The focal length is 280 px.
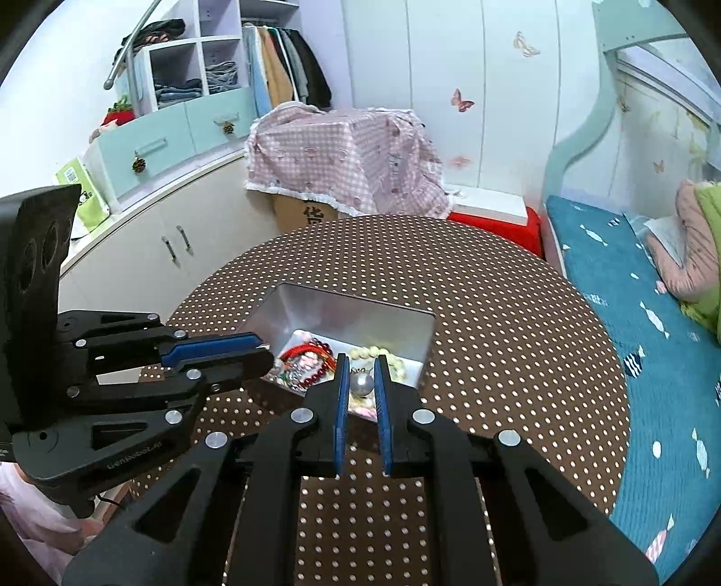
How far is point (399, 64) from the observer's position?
110.2 centimetres

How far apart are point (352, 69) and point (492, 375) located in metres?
1.661

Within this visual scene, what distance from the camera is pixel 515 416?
0.635 feet

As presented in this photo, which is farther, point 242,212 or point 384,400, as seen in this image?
point 242,212

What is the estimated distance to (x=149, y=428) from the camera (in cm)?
6.5

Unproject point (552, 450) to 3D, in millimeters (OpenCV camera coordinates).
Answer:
(158, 129, 161)

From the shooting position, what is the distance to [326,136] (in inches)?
33.63

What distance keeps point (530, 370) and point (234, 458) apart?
257mm

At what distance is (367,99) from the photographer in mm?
1300

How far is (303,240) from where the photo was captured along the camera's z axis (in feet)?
1.454

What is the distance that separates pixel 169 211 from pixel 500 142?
1547mm

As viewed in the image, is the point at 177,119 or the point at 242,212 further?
the point at 242,212

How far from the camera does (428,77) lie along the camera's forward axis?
3.619ft

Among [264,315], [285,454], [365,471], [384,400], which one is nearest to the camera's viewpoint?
[285,454]

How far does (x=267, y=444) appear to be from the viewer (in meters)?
0.065

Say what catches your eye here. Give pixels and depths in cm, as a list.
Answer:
- pearl earring (362,383): 12.2 cm

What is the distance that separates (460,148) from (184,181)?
4.399ft

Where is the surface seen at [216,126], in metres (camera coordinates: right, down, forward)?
(-0.591, -0.692, 0.885)
